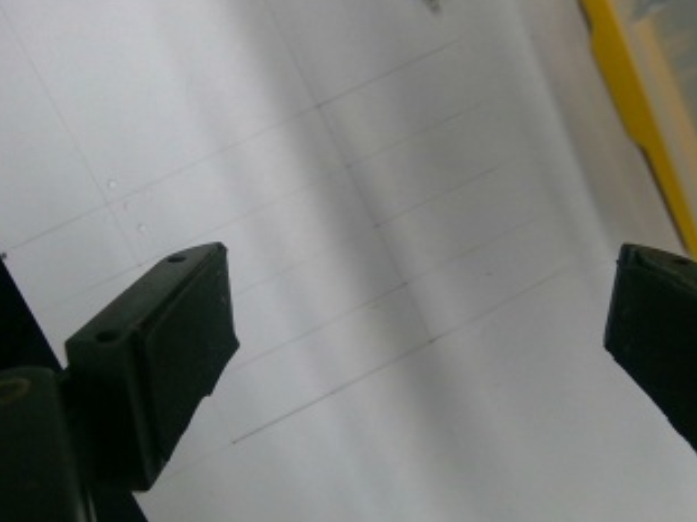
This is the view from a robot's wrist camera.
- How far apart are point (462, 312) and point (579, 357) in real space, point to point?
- 6.4 centimeters
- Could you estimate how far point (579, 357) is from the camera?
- 23.3 centimeters
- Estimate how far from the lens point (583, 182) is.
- 22.9 centimeters
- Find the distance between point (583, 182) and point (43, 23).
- 25.3 centimeters
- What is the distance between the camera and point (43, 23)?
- 21.5 centimeters
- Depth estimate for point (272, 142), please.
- 22.1 centimeters
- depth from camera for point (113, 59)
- 21.7 centimeters
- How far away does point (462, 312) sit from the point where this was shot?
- 22.9 centimeters
